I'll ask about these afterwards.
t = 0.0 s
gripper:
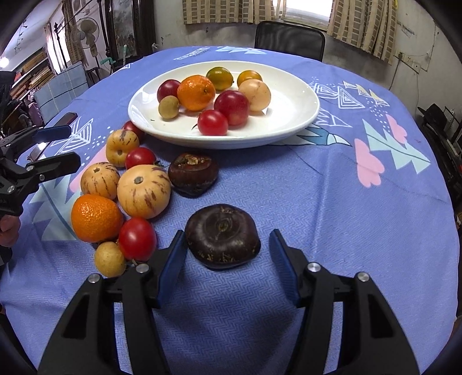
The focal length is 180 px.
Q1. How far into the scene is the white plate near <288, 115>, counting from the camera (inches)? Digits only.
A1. 8.0

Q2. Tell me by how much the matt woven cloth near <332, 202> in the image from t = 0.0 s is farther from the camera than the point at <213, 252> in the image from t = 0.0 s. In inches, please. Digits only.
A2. 1.4

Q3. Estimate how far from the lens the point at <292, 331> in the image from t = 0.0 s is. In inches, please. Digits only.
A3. 3.2

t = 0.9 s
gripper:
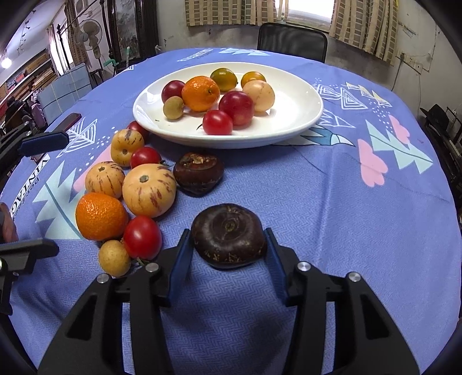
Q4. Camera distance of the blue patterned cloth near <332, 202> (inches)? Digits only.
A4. 5.1

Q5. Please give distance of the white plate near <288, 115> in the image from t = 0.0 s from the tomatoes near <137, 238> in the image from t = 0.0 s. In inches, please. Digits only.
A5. 8.3

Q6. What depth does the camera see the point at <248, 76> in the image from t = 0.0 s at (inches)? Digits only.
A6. 8.3

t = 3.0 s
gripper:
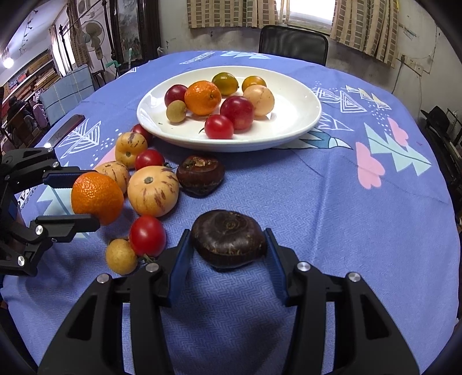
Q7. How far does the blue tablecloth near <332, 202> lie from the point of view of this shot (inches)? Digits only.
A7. 5.4

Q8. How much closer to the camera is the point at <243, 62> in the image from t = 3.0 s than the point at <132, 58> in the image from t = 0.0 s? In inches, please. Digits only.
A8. 28.0

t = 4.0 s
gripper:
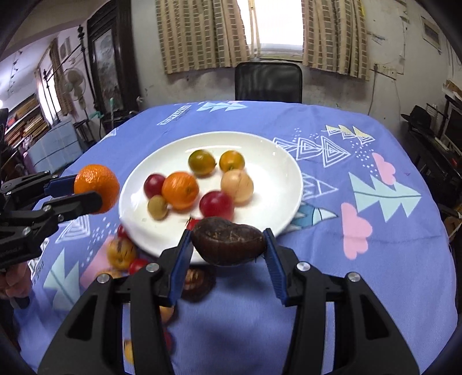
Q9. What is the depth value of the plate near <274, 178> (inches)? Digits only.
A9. 10.0

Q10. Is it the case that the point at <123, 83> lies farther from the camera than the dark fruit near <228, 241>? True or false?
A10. True

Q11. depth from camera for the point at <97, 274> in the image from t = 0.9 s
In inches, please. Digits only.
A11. 4.0

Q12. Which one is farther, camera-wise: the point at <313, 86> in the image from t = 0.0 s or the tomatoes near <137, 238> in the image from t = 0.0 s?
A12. point at <313, 86> in the image from t = 0.0 s

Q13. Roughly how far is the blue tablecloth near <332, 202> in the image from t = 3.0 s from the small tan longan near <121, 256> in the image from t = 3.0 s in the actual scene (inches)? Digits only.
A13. 6.9

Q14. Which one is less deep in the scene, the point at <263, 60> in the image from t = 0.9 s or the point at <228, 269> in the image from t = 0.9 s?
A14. point at <228, 269> in the image from t = 0.9 s

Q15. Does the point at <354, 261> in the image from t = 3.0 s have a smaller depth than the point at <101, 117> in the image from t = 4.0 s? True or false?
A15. True

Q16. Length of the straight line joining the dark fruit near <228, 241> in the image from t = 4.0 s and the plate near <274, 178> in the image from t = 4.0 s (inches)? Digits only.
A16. 6.8

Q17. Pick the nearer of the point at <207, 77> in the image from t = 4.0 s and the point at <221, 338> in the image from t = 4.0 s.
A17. point at <221, 338> in the image from t = 4.0 s

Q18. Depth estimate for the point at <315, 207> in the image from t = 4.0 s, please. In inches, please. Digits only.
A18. 8.4

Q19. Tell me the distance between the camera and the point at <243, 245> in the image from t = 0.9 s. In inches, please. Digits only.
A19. 3.9

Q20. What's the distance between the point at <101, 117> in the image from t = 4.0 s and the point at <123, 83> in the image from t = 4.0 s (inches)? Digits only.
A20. 18.0

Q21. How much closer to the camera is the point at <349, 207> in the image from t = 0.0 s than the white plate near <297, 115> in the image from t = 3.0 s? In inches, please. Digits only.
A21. 3.2

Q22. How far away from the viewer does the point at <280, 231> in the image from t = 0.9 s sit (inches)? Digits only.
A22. 4.9

